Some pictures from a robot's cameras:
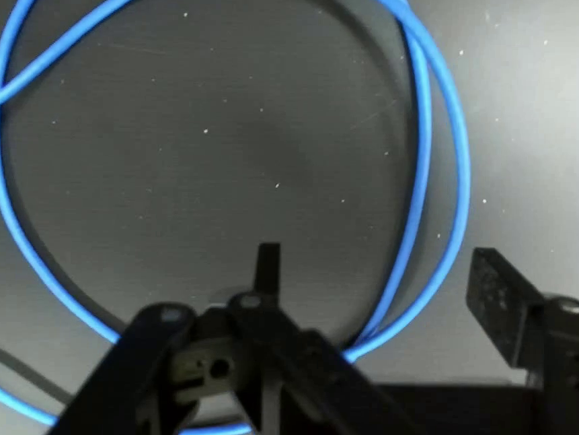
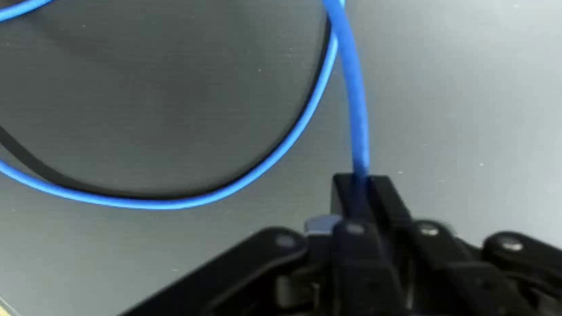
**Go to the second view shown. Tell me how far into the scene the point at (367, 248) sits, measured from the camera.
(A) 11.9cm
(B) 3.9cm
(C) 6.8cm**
A

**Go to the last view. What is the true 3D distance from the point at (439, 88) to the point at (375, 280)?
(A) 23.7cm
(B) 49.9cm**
A

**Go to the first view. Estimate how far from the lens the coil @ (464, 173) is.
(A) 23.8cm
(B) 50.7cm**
A

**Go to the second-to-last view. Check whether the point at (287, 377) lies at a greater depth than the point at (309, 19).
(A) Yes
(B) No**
B

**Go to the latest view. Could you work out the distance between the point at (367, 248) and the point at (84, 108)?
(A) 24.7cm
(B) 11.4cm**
A

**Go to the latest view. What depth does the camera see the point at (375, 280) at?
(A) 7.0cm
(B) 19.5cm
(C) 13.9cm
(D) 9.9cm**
D

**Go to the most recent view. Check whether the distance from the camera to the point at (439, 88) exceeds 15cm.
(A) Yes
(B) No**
A

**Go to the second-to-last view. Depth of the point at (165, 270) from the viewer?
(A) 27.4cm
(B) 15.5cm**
A

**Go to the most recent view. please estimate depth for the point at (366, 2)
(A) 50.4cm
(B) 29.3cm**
B

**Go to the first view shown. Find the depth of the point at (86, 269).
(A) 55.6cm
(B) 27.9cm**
B

